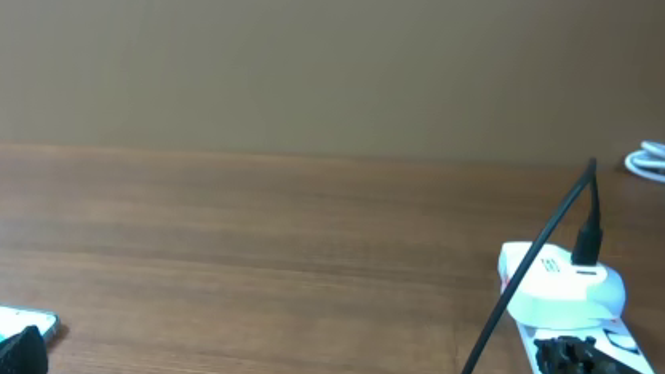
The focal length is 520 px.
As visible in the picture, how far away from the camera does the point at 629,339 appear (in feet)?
1.109

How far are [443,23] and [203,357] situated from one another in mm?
420

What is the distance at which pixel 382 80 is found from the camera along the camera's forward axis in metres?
0.597

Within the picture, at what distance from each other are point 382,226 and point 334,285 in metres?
0.103

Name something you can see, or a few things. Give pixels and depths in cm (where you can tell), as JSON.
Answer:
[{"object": "socket", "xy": [565, 293], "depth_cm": 33.0}, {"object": "cable", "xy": [485, 336]}]

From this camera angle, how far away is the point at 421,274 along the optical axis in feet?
1.417

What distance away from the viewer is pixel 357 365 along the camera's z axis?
1.122 ft

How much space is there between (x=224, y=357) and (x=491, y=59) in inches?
16.78

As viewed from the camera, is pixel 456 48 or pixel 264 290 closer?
pixel 264 290

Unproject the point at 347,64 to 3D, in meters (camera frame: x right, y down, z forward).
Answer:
(0.016, -0.140, 0.591)

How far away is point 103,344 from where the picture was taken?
1.138 ft

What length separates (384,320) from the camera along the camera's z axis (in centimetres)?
38.1

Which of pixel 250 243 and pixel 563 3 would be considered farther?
pixel 563 3

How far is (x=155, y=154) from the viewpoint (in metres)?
0.634

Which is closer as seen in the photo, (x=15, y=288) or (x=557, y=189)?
(x=15, y=288)

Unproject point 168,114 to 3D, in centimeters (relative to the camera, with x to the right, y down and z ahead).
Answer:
(-20.4, -9.1, 62.9)

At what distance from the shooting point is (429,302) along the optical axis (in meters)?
0.401

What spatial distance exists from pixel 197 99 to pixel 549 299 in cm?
45.0
